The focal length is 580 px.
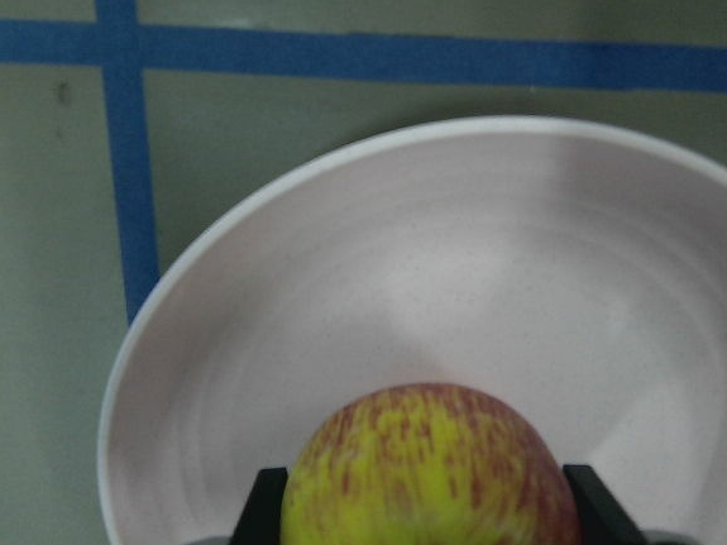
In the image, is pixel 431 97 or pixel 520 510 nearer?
pixel 520 510

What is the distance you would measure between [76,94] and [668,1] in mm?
145

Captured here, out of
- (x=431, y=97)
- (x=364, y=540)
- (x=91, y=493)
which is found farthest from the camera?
(x=91, y=493)

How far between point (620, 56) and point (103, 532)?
213mm

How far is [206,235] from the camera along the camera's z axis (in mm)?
137

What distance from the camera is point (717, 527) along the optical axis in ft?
0.557

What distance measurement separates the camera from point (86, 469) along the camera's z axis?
0.621 feet

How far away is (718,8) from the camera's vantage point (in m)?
0.134

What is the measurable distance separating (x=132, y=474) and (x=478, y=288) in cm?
10.8

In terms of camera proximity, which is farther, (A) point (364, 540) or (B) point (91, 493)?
(B) point (91, 493)

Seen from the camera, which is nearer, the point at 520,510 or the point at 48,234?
the point at 520,510

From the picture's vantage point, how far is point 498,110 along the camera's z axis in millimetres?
144

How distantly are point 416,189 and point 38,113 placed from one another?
0.099 meters

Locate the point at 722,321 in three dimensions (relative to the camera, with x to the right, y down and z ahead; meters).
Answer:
(0.092, 0.013, 0.147)

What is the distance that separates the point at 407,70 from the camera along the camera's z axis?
14.3cm

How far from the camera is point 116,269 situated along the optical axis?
6.51 inches

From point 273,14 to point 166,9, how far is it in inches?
1.02

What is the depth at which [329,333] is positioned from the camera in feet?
0.532

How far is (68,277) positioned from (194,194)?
0.149 ft

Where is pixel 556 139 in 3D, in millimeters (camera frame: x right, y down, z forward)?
(42, -29, 125)

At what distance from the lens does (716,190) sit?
12.4 centimetres

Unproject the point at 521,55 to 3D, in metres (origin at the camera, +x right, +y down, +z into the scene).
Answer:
(0.038, -0.052, 0.140)

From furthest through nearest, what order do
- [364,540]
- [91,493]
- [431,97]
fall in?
[91,493] > [431,97] > [364,540]
